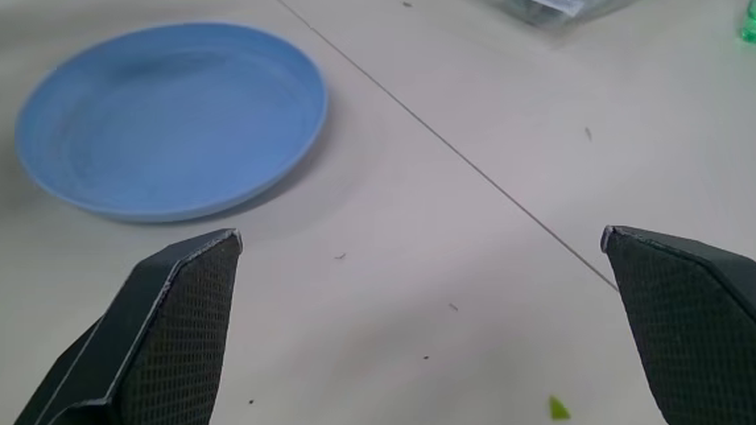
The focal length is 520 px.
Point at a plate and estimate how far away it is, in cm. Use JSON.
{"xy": [169, 124], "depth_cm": 35.1}
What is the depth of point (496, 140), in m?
0.364
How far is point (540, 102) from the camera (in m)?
0.396
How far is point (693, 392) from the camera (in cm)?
7.6
